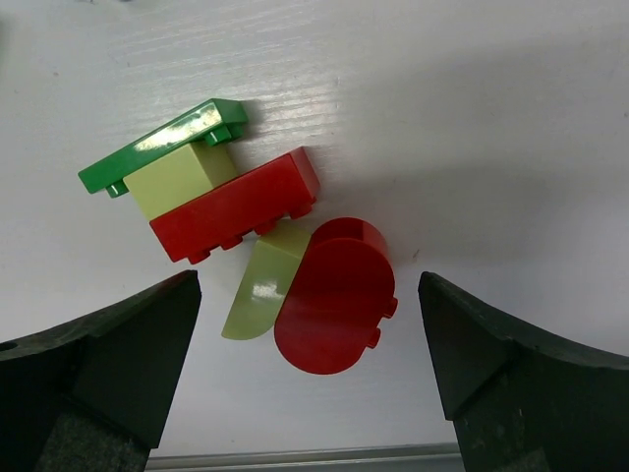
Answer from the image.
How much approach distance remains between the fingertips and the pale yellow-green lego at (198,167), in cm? 2.8 centimeters along the approach axis.
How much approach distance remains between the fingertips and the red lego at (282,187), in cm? 2.2 centimeters along the approach axis.
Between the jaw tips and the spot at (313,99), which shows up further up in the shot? The spot at (313,99) is further up in the shot.
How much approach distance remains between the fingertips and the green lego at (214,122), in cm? 3.7 centimeters along the approach axis.
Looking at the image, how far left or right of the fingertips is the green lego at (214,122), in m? Probably 0.033 meters left.
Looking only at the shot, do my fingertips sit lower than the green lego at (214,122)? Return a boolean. True.
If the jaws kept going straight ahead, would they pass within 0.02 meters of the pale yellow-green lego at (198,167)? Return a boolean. false
